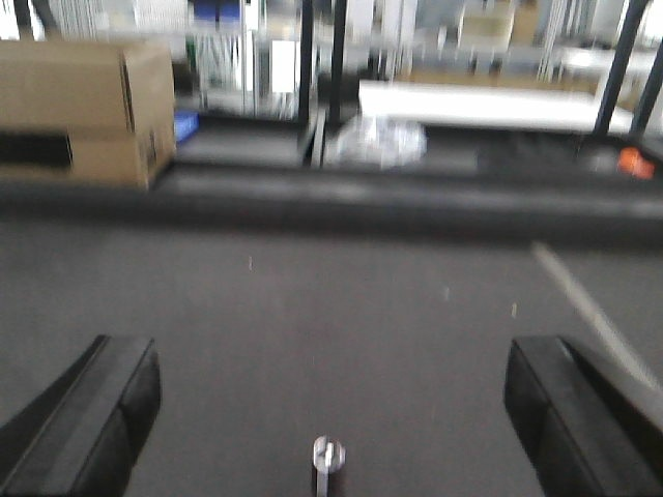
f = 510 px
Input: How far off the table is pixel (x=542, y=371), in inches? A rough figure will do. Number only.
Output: 14
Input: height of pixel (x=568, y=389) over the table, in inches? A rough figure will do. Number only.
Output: 14
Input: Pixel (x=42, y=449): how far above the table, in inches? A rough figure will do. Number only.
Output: 14
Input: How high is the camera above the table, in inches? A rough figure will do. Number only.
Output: 17
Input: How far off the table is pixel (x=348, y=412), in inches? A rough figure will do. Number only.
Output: 0
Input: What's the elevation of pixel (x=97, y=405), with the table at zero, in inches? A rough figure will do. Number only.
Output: 14
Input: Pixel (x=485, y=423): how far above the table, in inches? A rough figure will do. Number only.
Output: 0
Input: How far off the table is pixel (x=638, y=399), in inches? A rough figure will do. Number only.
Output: 14
